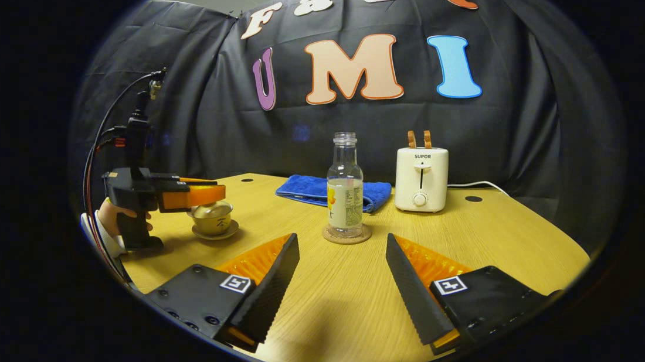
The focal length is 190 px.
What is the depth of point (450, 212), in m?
0.378
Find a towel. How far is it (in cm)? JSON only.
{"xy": [304, 188], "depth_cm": 53.3}
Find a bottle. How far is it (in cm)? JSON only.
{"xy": [343, 174], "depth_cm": 28.6}
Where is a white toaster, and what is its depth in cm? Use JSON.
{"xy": [421, 161], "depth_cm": 37.9}
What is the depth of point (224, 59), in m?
0.866
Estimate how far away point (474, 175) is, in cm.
53.3
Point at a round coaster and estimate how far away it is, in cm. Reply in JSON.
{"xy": [351, 241], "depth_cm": 28.6}
